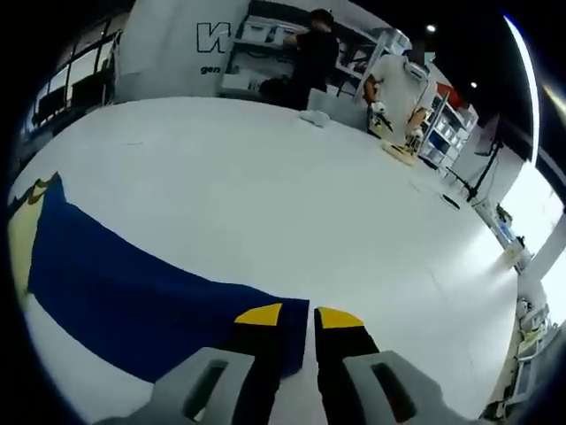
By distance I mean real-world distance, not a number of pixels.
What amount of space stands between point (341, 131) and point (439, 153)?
3494 mm

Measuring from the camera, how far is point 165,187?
19.0cm

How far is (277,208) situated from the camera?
0.220m

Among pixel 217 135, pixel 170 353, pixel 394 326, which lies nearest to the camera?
pixel 170 353

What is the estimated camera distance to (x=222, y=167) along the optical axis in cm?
25.2

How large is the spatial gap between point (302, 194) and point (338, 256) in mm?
105

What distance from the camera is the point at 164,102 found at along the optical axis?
0.510 metres

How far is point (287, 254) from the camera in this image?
0.175 meters

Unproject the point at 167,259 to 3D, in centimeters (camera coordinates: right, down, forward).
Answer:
(-10.7, 3.2, 13.0)

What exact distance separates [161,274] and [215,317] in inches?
2.24

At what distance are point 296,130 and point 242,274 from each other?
48.7 cm

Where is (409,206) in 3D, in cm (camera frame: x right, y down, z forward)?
(25.5, -3.3, 35.7)

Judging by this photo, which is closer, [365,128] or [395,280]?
[395,280]

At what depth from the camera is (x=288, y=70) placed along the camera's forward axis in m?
1.812

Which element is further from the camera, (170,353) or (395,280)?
(395,280)

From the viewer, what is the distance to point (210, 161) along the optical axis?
0.840 ft

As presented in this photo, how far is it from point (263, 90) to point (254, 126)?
4.978ft

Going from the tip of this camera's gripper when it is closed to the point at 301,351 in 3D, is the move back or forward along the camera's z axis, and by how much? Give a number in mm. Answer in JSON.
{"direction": "back", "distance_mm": 20}

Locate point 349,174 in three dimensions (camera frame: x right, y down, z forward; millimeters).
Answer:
(116, -97, 368)

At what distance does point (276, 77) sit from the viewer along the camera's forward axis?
1857mm

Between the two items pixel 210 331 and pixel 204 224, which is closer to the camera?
pixel 210 331

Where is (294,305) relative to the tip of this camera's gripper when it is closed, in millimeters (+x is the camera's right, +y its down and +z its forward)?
(-10, 7, 1)

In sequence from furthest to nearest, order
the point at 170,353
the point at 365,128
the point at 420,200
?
the point at 365,128 → the point at 420,200 → the point at 170,353

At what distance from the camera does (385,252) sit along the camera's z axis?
0.218m

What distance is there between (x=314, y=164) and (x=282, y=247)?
0.225 metres

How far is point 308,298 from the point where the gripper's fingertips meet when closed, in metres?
0.021

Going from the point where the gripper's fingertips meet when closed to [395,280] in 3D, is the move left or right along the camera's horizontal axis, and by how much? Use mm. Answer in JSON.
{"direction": "right", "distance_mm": 107}
